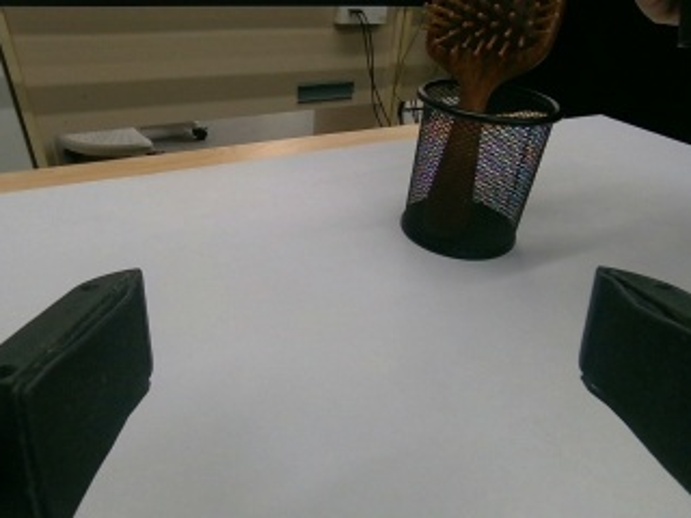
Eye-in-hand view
Query: Answer this for the image: the hairbrush near (x=493, y=37) closer to the camera than pixel (x=232, y=35)?
Result: yes
Query: Answer this for the image: pixel (x=212, y=443) closer to the camera than the cup near (x=476, y=162)?
Result: yes
Query: Answer this for the image: pixel (x=502, y=277) closer to the camera than pixel (x=70, y=363)?
Result: no
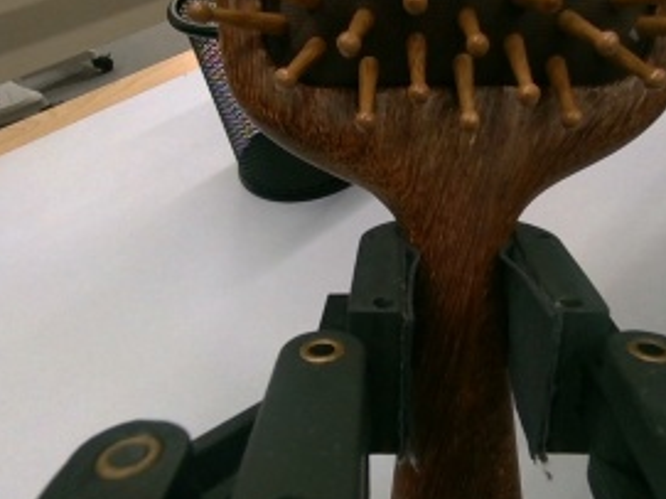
Query: Answer this for the image: pixel (x=74, y=109) closer to the camera than the hairbrush near (x=458, y=188)?
Result: no
Query: Answer this for the image: pixel (x=490, y=357) closer to the camera than pixel (x=121, y=355)?
Result: yes
Query: Answer this for the image: pixel (x=595, y=320) closer to the camera than pixel (x=33, y=382)?
Result: yes
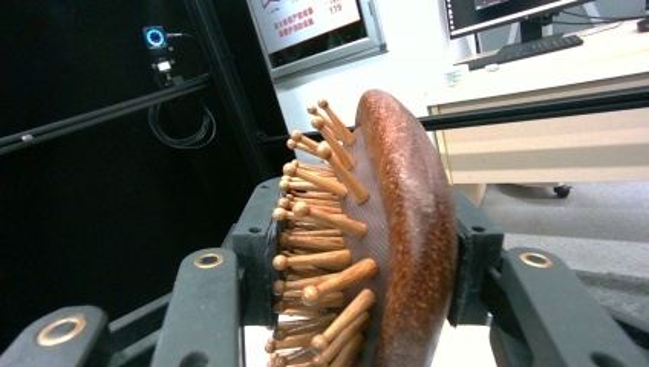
Query: Answer this for the image: pixel (x=305, y=317) closer to the camera than pixel (x=467, y=116)?
Result: yes
Query: Answer this for the image: pixel (x=619, y=147) closer to the camera than pixel (x=187, y=48)?
Result: yes
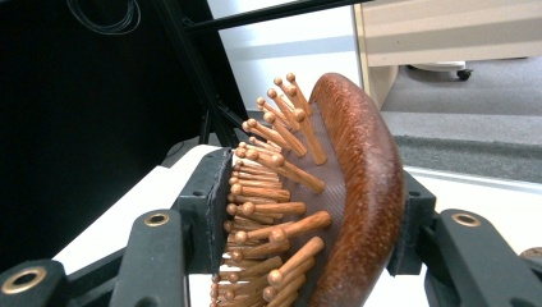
Query: Answer this for the image: pixel (x=361, y=67) closer to the camera than pixel (x=384, y=197)?
Result: no
Query: Answer this for the image: pixel (x=423, y=234) closer to the camera than pixel (x=456, y=160)?
Result: yes
